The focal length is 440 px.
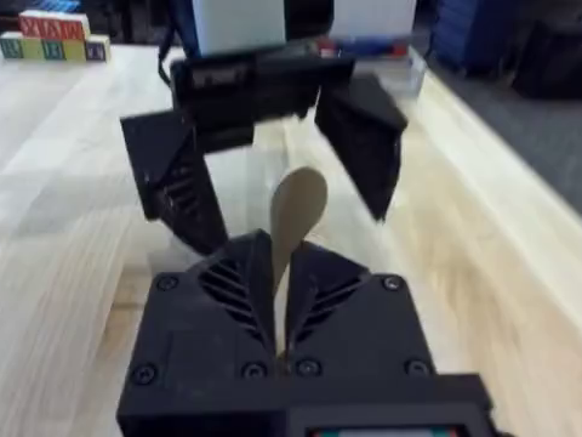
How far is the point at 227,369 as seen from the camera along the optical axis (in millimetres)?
109

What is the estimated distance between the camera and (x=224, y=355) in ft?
0.374

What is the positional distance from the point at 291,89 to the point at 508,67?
398.3 centimetres

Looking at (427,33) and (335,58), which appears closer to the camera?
(335,58)

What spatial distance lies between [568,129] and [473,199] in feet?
9.818

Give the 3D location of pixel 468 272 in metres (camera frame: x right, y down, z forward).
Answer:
(0.138, 0.042, 0.352)

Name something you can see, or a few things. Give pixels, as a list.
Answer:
- wooden spoon (295, 225)

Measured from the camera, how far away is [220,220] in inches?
9.95

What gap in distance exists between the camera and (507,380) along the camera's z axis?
276 mm

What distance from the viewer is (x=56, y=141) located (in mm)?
461

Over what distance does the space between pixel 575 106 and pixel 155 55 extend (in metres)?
3.475

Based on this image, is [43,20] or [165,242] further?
[43,20]

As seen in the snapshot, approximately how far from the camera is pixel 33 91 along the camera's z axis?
0.558 m

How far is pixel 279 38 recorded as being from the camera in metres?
0.291

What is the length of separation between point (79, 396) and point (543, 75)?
370.3 centimetres

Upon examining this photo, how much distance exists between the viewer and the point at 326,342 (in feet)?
0.394

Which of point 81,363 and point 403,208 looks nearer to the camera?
point 81,363

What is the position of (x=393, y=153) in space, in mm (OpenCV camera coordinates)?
(66, -42, 290)
